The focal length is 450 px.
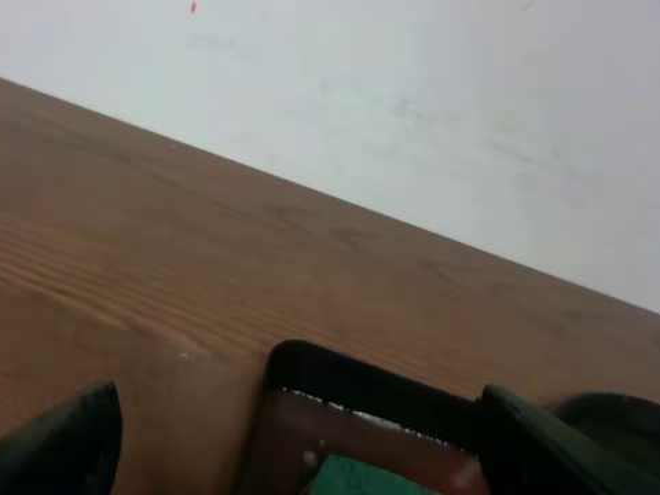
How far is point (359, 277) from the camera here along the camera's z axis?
471mm

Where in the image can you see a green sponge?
(358, 480)

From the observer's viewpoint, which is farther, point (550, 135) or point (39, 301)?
point (550, 135)

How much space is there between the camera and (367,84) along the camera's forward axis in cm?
54.1

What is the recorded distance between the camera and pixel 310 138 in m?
0.574

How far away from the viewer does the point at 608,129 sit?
1.857 feet

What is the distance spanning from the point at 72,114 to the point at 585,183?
0.660 metres

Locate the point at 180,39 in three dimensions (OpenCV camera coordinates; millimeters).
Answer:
(-177, -247, 517)

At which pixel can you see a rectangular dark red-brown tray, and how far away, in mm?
(406, 414), 317 mm

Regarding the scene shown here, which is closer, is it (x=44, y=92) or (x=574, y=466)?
(x=574, y=466)

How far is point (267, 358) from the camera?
33.1 centimetres

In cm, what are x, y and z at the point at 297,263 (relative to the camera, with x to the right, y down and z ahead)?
(-3.3, 1.6, 44.8)

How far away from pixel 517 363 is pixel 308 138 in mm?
353

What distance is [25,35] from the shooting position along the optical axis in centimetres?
51.7

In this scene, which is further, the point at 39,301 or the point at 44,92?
the point at 44,92

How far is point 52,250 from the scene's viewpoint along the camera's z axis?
0.335 meters

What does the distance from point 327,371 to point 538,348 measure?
28.4 cm

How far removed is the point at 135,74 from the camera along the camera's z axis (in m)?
0.538

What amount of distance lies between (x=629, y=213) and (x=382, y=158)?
0.340 metres
